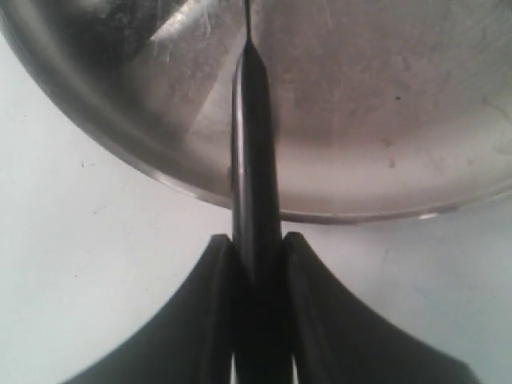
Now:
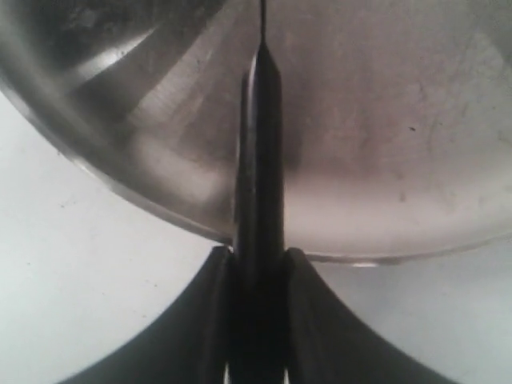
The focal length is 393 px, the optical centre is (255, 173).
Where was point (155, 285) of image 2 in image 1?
hidden
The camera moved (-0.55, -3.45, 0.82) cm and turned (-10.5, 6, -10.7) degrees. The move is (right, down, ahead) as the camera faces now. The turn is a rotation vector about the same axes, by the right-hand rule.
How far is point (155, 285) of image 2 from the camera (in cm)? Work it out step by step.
Match in image 1: hidden, so can't triangulate
Depth ≈ 15.1 cm
